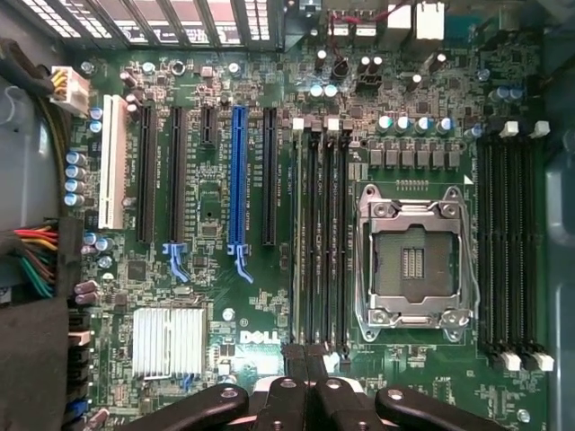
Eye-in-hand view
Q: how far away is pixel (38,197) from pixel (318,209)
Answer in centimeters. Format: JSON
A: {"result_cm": 17.6}
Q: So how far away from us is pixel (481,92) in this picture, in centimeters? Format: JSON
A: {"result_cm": 24.1}
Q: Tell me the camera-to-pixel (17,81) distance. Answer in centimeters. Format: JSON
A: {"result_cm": 18.3}
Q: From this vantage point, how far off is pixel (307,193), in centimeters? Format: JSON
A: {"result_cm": 23.6}
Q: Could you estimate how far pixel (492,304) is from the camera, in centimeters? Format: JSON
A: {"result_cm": 23.3}
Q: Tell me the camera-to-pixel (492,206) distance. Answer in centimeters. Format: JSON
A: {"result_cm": 23.6}
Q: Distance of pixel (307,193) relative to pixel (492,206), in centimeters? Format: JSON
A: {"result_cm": 12.5}
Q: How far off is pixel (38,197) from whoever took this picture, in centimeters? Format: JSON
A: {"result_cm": 21.7}
